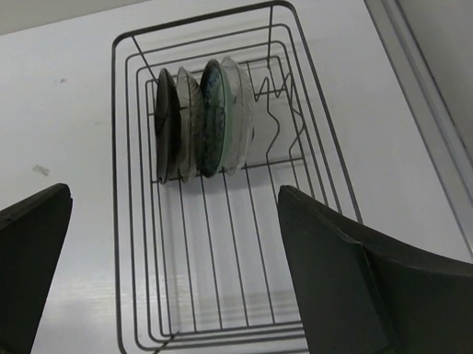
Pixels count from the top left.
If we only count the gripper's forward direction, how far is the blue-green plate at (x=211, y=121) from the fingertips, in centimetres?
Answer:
Looks like 21.0 centimetres.
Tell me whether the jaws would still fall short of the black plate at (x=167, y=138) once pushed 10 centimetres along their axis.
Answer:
Yes
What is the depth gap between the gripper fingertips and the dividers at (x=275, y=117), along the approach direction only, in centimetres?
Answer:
Close to 29.0 centimetres.
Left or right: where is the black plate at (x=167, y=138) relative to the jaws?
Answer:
Easy: left.
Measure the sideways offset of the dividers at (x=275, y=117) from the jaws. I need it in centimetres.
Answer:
I'd say 13.2 centimetres right.
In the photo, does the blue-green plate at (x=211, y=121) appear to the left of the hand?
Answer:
No
